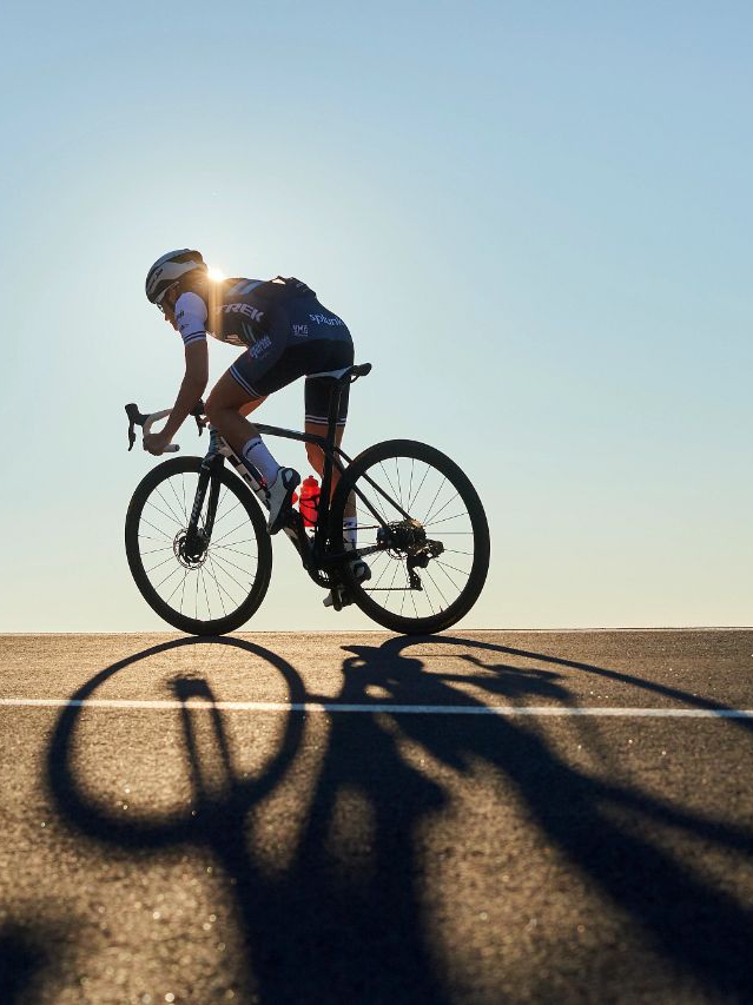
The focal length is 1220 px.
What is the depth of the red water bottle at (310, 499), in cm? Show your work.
Edges: (311, 475), (307, 528)
Physical size ≈ 28.5 cm
Apparent size = √((311 - 307)² + (528 - 475)²) = 53 px
Depth = focal length · physical size / apparent size = 1220 · 28.5 / 53 = 656.0 cm
